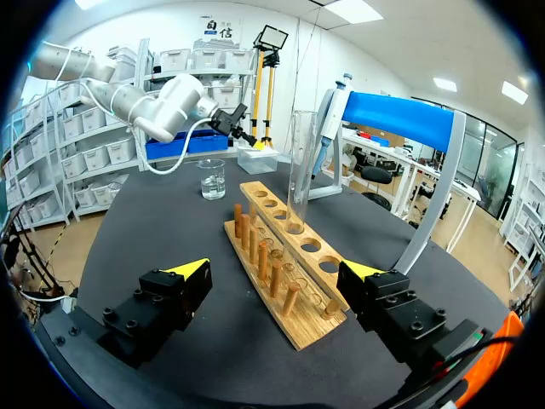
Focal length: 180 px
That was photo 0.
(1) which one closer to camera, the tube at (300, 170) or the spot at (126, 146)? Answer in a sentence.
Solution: Comparing the tube at (300, 170) and the spot at (126, 146), the smaller distance from the camera belongs to the tube at (300, 170).
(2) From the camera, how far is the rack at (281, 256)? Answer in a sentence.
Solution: The estimated depth of the rack at (281, 256) from the camera is 0.25m.
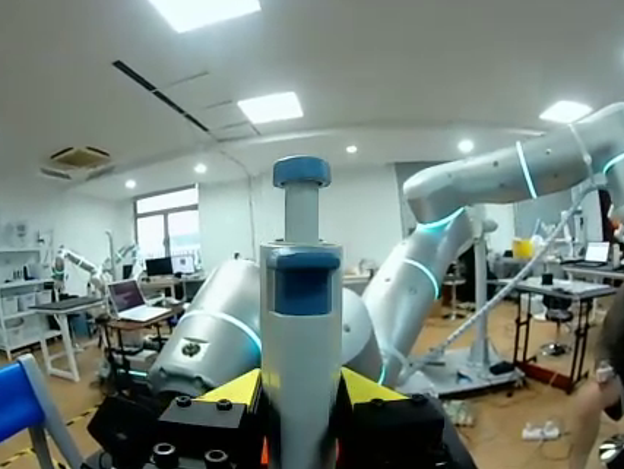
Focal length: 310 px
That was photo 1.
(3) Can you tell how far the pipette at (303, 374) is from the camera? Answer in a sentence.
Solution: From the viewpoint of this photo, the pipette at (303, 374) is 0.09m away.
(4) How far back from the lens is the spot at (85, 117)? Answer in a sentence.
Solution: The camera depth at the spot at (85, 117) is 2.33m.
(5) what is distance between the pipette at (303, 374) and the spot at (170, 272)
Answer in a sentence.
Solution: A string stretched from the pipette at (303, 374) to the spot at (170, 272) would measure 6.11m.
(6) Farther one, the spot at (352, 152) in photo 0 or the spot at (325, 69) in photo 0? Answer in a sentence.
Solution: Between the spot at (352, 152) in photo 0 and the spot at (325, 69) in photo 0, the greater distance from the camera belongs to the spot at (352, 152) in photo 0.
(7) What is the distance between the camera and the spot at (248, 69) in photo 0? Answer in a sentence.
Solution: From the lens, the spot at (248, 69) in photo 0 is about 1.46m away.
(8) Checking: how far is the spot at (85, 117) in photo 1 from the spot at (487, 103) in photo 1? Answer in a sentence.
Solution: Measured in 3D, the distance from the spot at (85, 117) in photo 1 to the spot at (487, 103) in photo 1 is 4.32m.
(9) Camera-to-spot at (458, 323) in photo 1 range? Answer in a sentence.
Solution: The z-distance from the camera to the spot at (458, 323) in photo 1 is 3.76m.
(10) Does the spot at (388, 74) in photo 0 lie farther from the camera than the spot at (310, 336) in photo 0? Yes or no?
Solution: Yes.
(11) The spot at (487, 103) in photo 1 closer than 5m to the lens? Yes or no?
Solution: Yes.
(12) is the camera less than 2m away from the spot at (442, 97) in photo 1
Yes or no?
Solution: No.
